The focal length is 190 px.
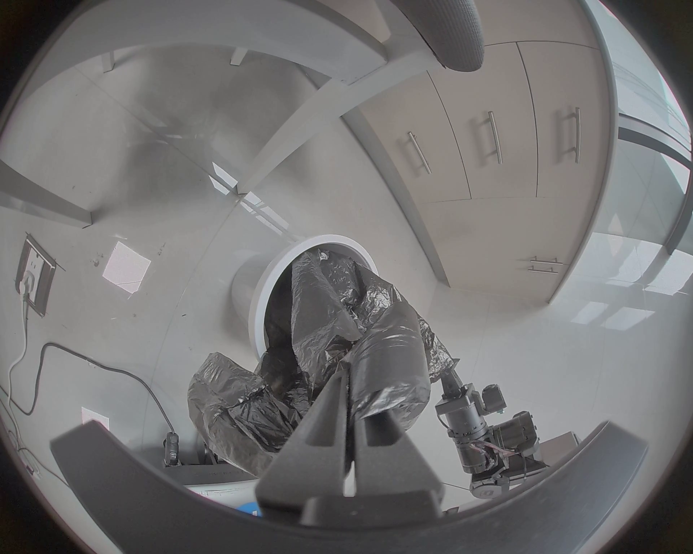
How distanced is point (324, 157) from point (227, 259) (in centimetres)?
40.6

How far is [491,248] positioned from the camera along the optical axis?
27.63 inches

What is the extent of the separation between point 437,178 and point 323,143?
1.288 ft

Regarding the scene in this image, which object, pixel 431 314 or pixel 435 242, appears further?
pixel 431 314

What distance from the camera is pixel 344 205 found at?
1.929ft

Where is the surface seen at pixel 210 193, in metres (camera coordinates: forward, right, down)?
(0.315, -0.282, -0.175)

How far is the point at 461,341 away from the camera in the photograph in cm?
101.9

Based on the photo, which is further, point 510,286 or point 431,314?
point 431,314

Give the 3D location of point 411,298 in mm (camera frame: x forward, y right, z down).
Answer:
(1029, 371, 118)

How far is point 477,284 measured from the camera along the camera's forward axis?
101.4 centimetres

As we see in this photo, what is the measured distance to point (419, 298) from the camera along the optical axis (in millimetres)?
1120

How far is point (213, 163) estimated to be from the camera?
306mm

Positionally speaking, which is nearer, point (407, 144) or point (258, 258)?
point (258, 258)

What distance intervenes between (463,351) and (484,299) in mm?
362

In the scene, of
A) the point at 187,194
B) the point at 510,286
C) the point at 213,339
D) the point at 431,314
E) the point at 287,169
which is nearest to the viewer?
the point at 187,194

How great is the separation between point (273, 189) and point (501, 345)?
1.321m

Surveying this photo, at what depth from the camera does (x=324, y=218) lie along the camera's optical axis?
21.14 inches

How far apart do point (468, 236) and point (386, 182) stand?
0.427m

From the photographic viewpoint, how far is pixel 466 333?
3.350 feet

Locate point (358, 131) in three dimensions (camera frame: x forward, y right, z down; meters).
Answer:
(0.560, 0.044, -0.522)

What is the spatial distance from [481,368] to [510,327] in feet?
0.985

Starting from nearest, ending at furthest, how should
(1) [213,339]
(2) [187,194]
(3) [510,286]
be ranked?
(2) [187,194] → (1) [213,339] → (3) [510,286]

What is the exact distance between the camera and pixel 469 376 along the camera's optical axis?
893 millimetres
